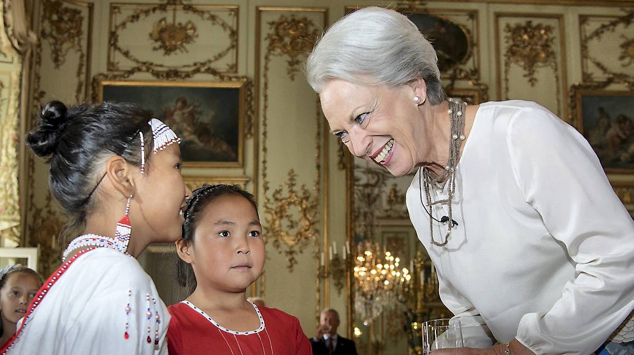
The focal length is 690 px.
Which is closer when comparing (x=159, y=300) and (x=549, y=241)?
(x=159, y=300)

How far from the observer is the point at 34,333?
1512mm

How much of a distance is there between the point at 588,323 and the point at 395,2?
28.4ft

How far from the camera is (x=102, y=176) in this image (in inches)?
72.9

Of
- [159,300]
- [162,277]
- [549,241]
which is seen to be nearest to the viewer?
[159,300]

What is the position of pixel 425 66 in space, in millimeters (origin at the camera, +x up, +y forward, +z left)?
(371, 2285, -359)

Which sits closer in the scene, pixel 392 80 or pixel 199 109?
pixel 392 80

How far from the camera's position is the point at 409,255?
9508mm

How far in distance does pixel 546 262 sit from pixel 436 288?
740cm

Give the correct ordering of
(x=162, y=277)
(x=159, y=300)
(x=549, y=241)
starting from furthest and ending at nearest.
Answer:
(x=162, y=277) → (x=549, y=241) → (x=159, y=300)

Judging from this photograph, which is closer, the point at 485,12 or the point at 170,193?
the point at 170,193

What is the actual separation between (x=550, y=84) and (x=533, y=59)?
44 cm

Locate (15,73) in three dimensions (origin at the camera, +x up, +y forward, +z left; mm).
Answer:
(1239, 8180, 3595)

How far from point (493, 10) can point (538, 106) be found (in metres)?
8.75

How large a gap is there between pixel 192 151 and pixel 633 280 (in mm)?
8137

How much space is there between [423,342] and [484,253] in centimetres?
35

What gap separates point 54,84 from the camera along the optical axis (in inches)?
368

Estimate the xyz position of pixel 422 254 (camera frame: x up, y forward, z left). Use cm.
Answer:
(-106, 948, -146)

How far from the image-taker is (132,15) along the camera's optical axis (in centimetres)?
983

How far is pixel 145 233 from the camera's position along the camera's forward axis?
6.19 ft

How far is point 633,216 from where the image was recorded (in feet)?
31.0

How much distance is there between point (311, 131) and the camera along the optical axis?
31.7 ft

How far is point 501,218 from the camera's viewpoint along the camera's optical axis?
2.13 metres
